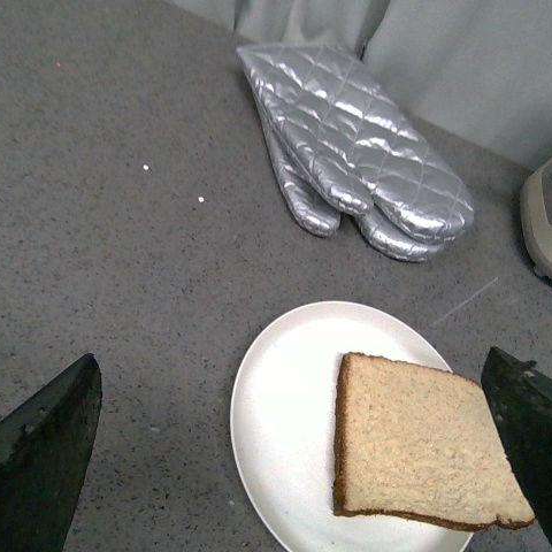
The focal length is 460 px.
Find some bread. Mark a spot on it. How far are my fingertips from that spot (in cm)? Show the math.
Where the fingertips would meet: pixel (289, 366), depth ~ 10.2 cm
Bread: pixel (421, 457), depth ~ 30.7 cm
Forward = object depth - fingertip depth = 30.7 - 10.2 = 20.5 cm
Right of the fingertips ~ 11.0 cm
Down from the fingertips ~ 9.9 cm
Total distance = sqrt(forward**2 + right**2 + down**2) = sqrt(20.5**2 + 11.0**2 + 9.9**2) = 25.3 cm
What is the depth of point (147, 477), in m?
0.270
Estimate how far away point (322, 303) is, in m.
0.354
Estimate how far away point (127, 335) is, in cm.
31.3
